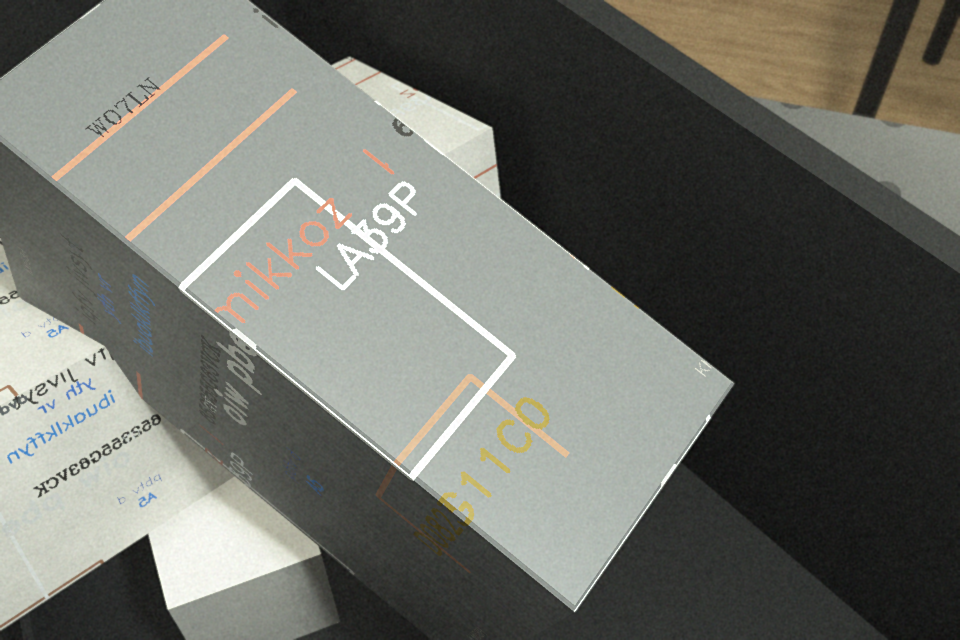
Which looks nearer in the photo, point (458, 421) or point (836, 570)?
point (458, 421)

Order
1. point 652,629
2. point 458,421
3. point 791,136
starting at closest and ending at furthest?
1. point 458,421
2. point 791,136
3. point 652,629

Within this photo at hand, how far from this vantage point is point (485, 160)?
14.55 inches

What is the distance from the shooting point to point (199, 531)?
1.143ft

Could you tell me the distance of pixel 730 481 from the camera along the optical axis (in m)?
0.41

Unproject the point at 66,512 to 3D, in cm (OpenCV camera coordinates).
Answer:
(-11.3, 5.3, 31.9)

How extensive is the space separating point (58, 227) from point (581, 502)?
128 millimetres

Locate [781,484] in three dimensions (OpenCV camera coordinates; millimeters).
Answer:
(99, 54, 383)

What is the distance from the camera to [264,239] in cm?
24.3

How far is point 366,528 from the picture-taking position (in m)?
0.27

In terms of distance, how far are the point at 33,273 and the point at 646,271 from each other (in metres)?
0.18

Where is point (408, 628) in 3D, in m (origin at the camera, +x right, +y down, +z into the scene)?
(-0.024, 0.102, 0.384)

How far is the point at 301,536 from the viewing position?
0.35 metres

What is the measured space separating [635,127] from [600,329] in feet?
0.32

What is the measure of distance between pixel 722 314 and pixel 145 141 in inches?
7.16

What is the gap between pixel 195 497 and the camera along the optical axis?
349 mm

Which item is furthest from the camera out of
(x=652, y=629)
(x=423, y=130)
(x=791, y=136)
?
(x=652, y=629)

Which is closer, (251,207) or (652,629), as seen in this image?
(251,207)

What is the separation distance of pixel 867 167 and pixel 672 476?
18.3cm

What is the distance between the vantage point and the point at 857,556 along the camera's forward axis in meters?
0.37

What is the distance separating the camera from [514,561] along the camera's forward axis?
0.748ft

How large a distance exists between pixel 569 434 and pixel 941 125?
1.65 meters

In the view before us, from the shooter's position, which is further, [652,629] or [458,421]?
[652,629]
